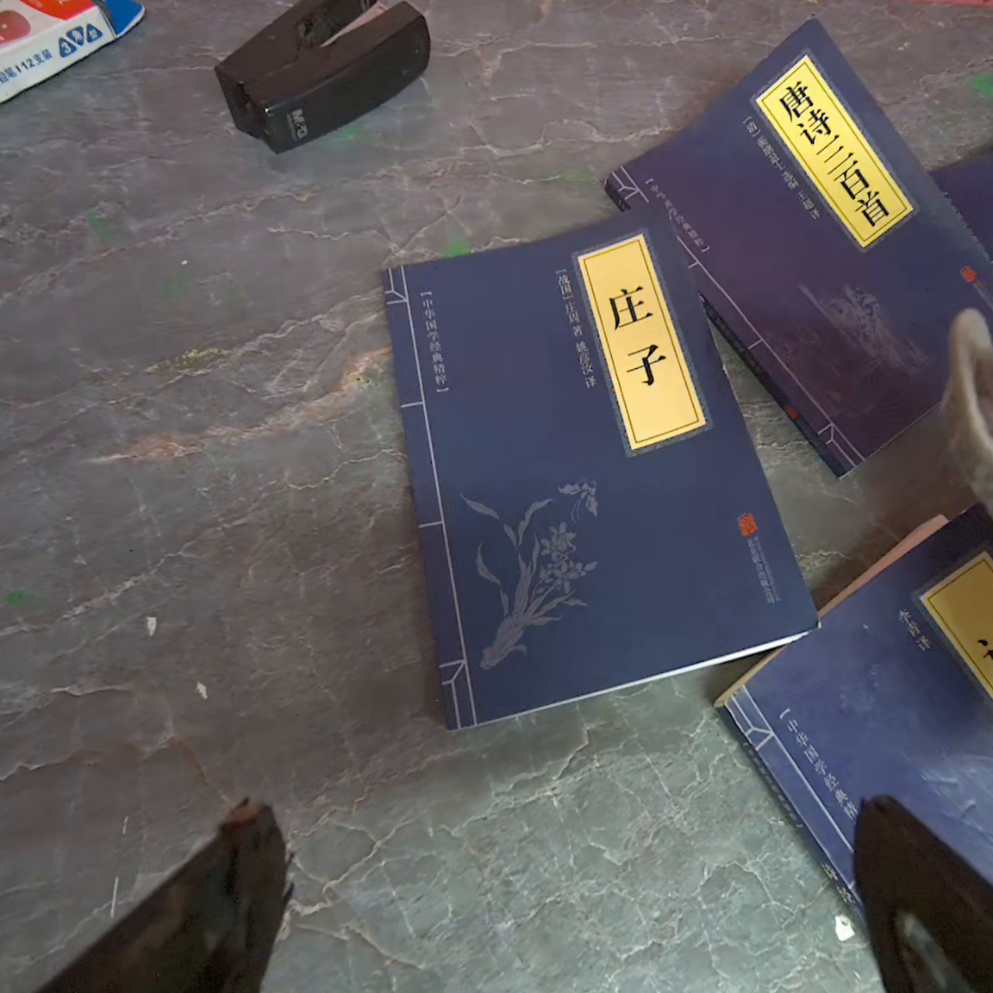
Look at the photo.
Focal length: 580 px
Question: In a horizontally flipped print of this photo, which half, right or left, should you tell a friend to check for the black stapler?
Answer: right

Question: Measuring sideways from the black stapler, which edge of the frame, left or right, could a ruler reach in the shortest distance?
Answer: left

